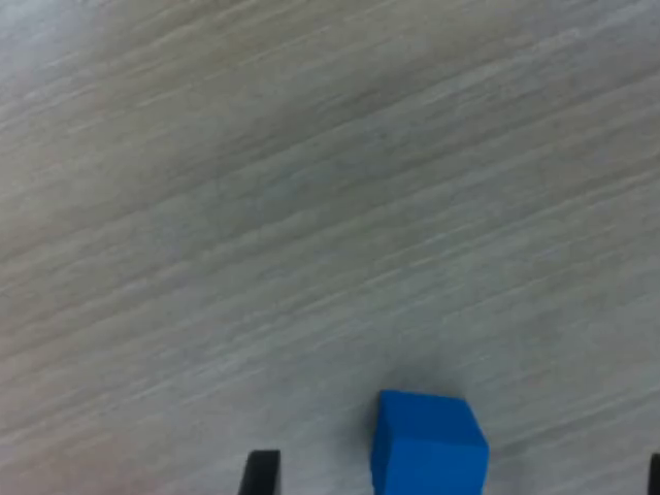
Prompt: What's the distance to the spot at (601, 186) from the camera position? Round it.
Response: approx. 0.17 metres

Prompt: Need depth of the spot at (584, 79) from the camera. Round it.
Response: approx. 0.16 metres

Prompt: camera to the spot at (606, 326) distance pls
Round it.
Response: approx. 0.18 metres

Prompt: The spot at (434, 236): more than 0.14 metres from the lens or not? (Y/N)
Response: Y

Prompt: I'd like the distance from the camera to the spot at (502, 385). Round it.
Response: approx. 0.18 metres

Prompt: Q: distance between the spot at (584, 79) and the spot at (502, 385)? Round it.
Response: approx. 0.09 metres

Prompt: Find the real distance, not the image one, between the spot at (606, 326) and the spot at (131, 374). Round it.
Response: approx. 0.14 metres

